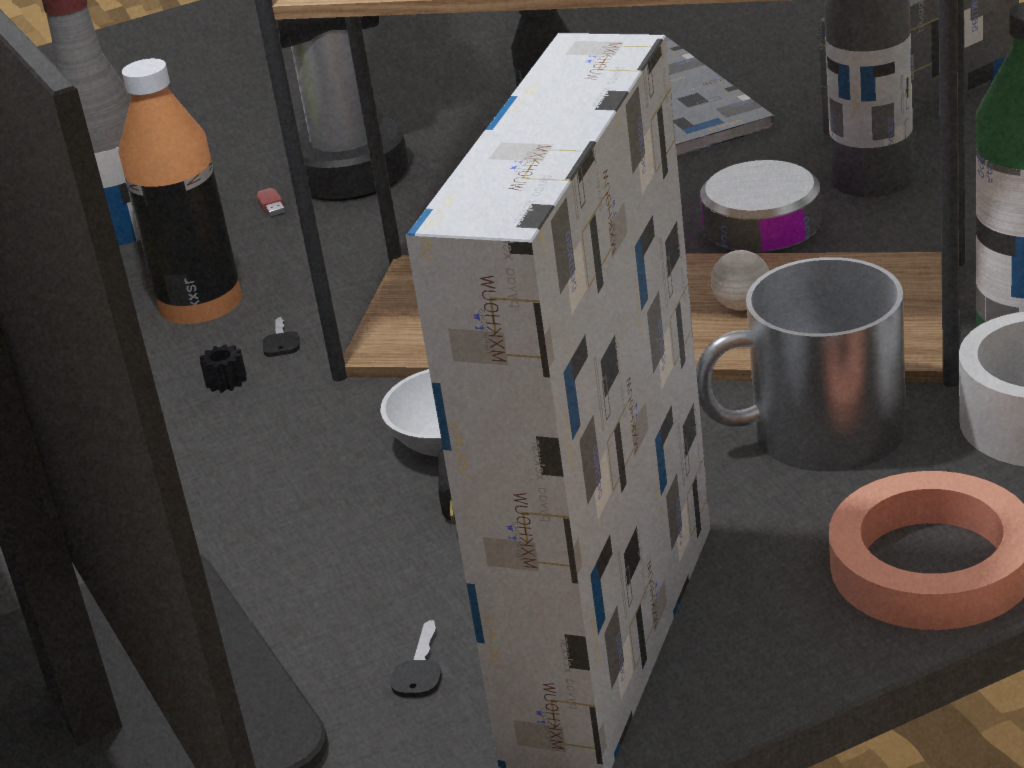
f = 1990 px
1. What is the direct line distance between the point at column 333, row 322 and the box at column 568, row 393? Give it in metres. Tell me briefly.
Around 0.46 m, point to point.
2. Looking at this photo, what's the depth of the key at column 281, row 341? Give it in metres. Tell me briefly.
About 1.38 m from the camera.
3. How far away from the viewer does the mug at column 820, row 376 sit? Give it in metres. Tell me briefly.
Approximately 1.14 m.
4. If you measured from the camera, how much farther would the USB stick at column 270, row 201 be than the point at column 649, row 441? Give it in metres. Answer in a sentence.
It's 0.55 m farther away.
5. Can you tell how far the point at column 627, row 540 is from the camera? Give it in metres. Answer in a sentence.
Its depth is about 0.99 m.
